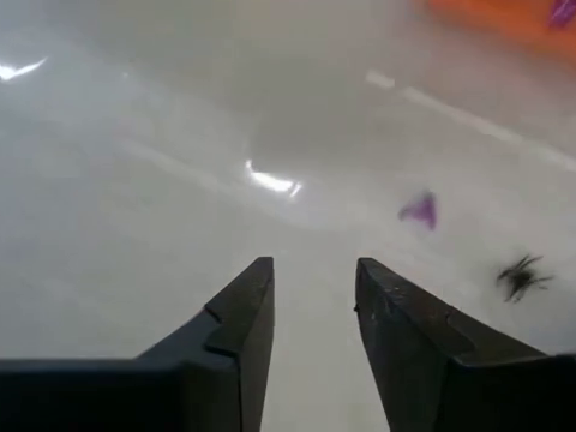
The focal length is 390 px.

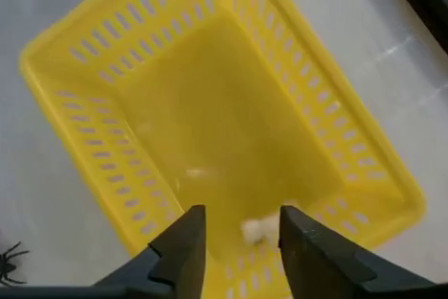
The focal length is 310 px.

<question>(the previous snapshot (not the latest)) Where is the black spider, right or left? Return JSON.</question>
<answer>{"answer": "right"}</answer>
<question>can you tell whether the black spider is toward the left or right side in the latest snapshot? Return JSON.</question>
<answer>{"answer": "left"}</answer>
